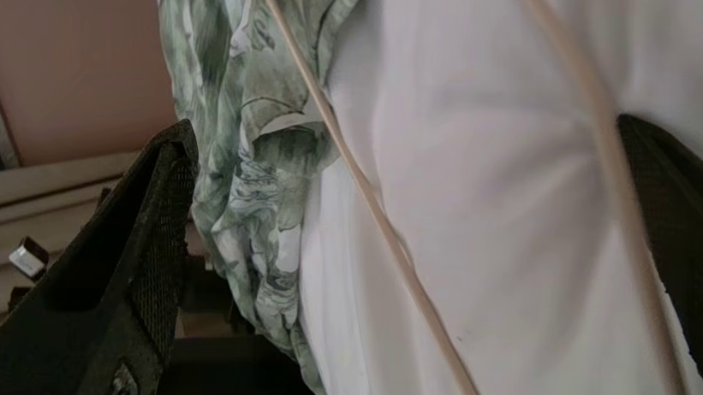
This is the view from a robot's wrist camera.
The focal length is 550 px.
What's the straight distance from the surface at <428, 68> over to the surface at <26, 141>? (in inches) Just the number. 46.3
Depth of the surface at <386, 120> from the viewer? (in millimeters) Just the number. 156
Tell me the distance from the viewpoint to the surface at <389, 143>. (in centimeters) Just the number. 15.9
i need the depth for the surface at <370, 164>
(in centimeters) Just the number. 17.9
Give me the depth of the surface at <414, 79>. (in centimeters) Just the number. 13.3
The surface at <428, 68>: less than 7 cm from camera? No.
